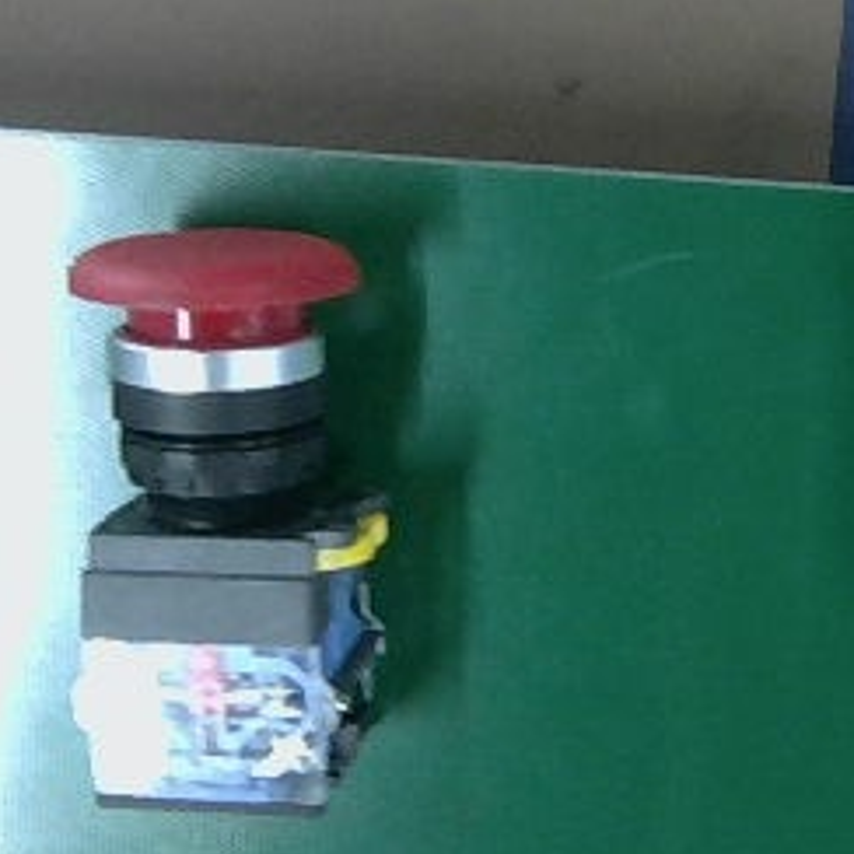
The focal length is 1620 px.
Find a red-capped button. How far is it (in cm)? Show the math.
Location: (208, 288)
Edge pixels: (71, 288), (355, 288)
Apparent size = 355 - 71 = 284 px
True size ≈ 3.9 cm
Depth = focal length · true size / apparent size = 1620 · 3.9 / 284 = 22.2 cm
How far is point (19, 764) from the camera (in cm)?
25.5
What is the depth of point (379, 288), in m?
0.243
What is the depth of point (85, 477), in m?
0.250
